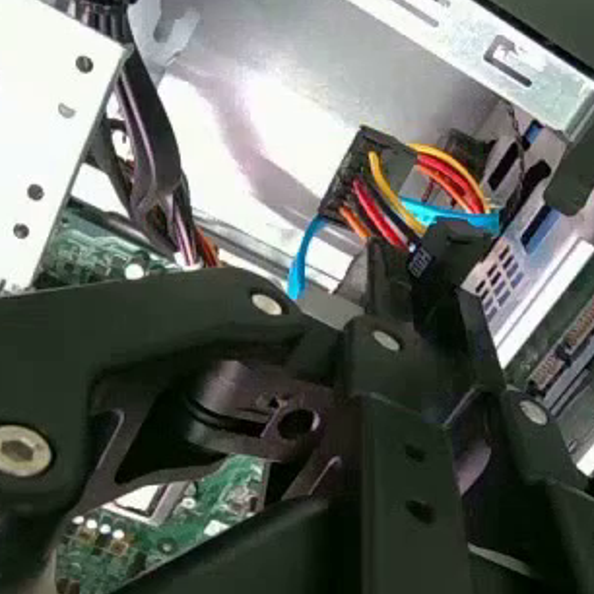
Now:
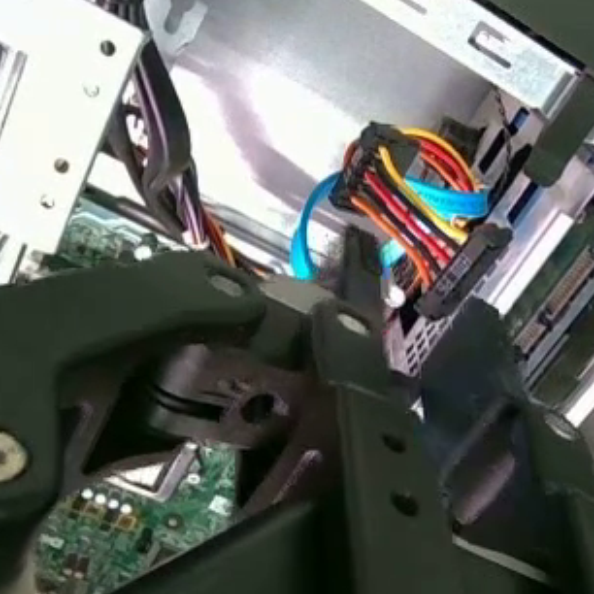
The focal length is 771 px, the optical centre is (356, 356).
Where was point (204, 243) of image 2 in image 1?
[197, 264]
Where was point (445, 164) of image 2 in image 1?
[452, 181]
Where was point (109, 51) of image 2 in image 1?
[86, 67]
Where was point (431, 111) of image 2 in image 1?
[437, 123]
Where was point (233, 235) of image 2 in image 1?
[229, 252]
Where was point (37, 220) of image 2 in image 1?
[11, 250]
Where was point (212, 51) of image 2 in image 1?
[206, 58]
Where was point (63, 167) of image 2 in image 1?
[37, 194]
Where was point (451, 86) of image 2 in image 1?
[458, 97]
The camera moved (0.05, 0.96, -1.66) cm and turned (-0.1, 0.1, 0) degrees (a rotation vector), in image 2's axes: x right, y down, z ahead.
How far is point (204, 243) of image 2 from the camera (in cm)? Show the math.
Match in image 1: (197, 264)
Lens distortion: small
With the camera's turn undone = (197, 264) rotated by (0.1, -0.1, 0) degrees = (196, 263)
Parallax in y = 263 − 243 = 20 px
Pixels from centre = 263 − 356 = -93 px
Depth = (focal length × move down − pixels from centre × move ahead) / parallax = (771 × 0.96 − (-93) × (-1.66)) / 20 = (740.16 − 154.38) / 20 = 585.78 / 20 = 29.3 cm
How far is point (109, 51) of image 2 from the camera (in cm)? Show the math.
Match in image 1: (86, 67)
Lens distortion: small
With the camera's turn undone = (86, 67) rotated by (0.1, -0.1, 0) degrees = (84, 65)
Parallax in x = 84 − 109 = -25 px
Pixels from centre = 84 − 356 = -272 px
Depth = (focal length × move right − pixels from centre × move ahead) / parallax = (771 × 0.05 − (-272) × (-1.66)) / (-25) = (38.55 − 451.52) / (-25) = -412.97 / (-25) = 16.5 cm
